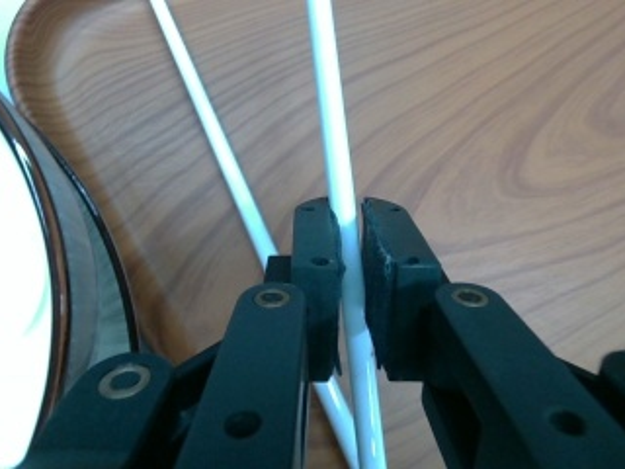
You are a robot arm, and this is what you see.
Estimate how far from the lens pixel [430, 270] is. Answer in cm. approximately 7.8 centimeters
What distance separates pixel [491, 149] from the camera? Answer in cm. approximately 15.0 centimeters
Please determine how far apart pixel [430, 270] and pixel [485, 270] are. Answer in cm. approximately 7.5 centimeters
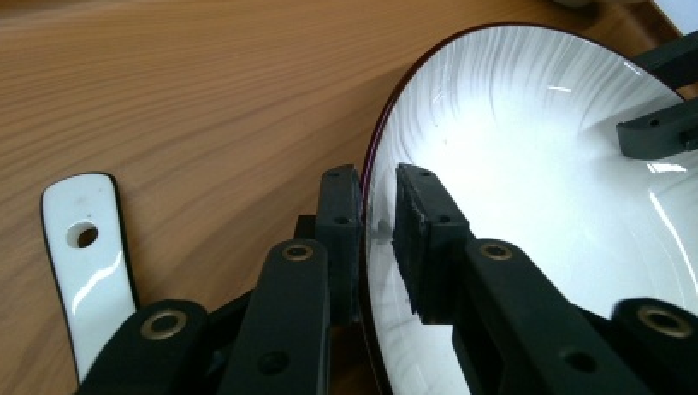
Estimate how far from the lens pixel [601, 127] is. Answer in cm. approximately 16.1 centimeters
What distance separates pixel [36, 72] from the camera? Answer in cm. approximately 10.9 centimeters
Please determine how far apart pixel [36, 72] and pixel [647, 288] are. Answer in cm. approximately 22.2 centimeters
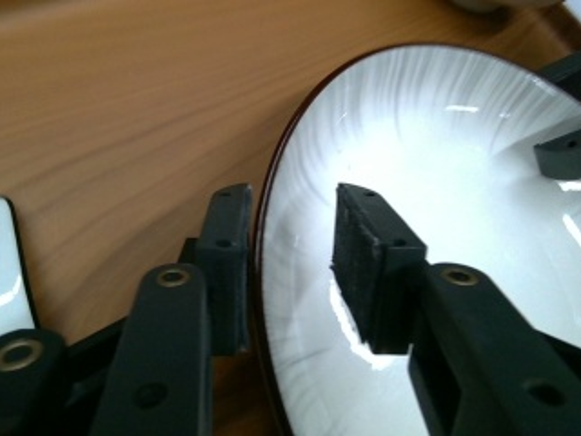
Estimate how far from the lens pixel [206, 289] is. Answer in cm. approximately 7.1 centimeters
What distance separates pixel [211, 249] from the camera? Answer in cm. approximately 7.6 centimeters
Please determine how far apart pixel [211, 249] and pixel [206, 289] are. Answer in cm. approximately 0.8 centimeters
